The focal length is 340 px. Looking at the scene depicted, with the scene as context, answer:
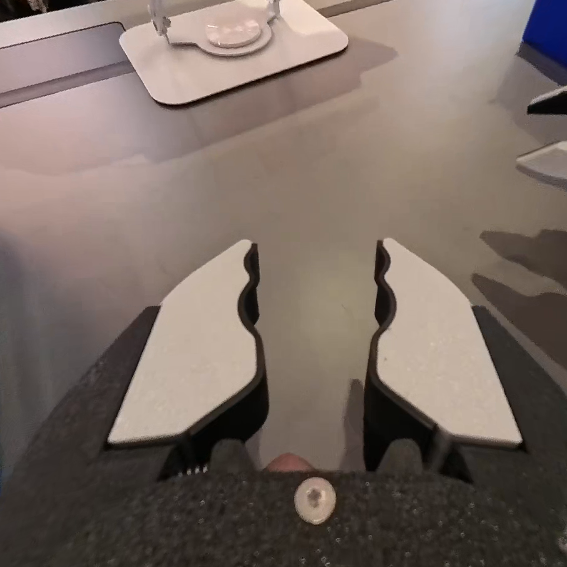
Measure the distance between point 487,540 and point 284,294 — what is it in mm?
186

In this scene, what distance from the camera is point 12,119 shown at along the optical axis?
1.109ft

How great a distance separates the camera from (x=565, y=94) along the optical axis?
0.519ft

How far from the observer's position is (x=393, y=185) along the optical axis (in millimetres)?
261

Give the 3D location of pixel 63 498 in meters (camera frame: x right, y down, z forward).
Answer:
(-0.034, 0.033, 0.059)

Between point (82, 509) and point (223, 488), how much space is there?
22 mm

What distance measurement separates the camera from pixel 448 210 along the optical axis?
0.24m

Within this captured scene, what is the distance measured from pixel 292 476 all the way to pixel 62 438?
0.142ft

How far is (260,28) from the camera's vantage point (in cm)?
37.0

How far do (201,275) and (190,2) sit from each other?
49.2 centimetres

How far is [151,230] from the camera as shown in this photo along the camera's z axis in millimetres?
263

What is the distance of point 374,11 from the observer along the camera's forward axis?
394 millimetres

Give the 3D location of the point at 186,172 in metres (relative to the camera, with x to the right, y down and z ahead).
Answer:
(-0.080, -0.095, 0.288)

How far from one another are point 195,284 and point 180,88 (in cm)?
31.5

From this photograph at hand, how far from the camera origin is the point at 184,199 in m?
0.27

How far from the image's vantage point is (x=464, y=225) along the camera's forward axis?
0.24 metres

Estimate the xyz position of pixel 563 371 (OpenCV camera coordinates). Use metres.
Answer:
(0.166, 0.051, 0.184)

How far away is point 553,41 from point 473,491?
46.7 centimetres
